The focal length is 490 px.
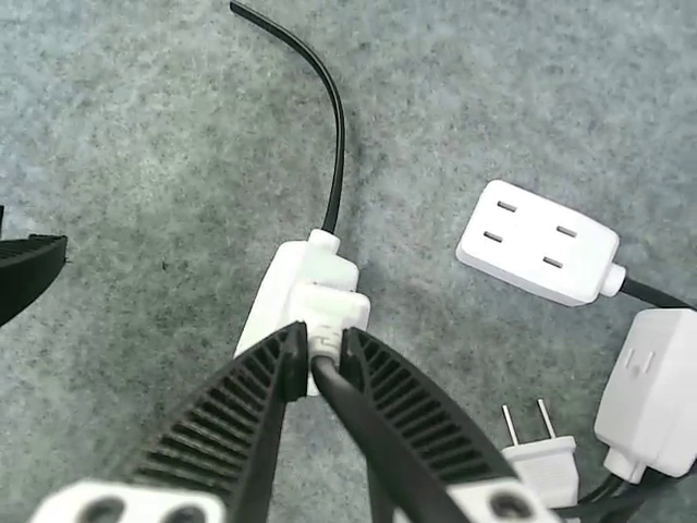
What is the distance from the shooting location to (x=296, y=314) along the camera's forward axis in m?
0.148

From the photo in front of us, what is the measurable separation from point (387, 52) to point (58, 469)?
210 millimetres

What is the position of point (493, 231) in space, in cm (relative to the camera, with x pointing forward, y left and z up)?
(17.1, -4.7, 1.1)

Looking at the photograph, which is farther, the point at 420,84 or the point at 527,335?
the point at 420,84

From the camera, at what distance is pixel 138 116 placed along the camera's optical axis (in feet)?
0.696

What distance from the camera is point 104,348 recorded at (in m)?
0.193

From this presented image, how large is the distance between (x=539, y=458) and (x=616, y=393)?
35 mm

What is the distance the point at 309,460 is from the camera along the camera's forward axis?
0.587 feet

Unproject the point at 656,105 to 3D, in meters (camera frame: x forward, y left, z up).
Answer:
(0.196, -0.118, 0.063)

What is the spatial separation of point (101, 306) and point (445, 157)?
0.492ft

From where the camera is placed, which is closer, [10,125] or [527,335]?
[527,335]

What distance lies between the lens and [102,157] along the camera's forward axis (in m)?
0.210

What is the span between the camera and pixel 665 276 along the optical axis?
18.3 centimetres

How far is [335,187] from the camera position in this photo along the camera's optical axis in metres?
0.192

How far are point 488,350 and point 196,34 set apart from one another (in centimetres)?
18.3

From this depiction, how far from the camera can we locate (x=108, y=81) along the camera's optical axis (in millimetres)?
217

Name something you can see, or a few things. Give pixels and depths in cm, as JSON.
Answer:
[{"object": "white plug", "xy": [332, 306], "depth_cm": 14.7}, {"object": "loose two-prong plug", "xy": [545, 459], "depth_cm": 16.0}]

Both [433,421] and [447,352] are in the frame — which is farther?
[447,352]
